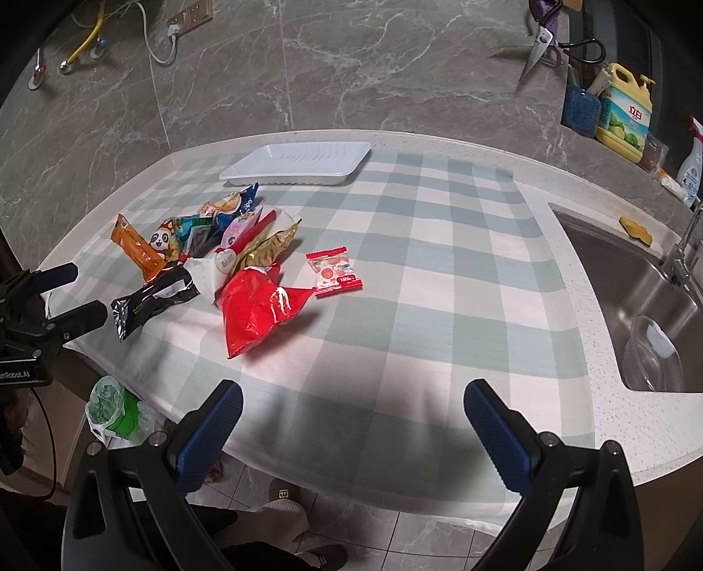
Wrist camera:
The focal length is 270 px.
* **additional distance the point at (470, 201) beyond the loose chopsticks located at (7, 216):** not in this picture
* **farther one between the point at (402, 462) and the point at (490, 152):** the point at (490, 152)
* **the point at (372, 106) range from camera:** 45 cm
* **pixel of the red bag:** (255, 312)
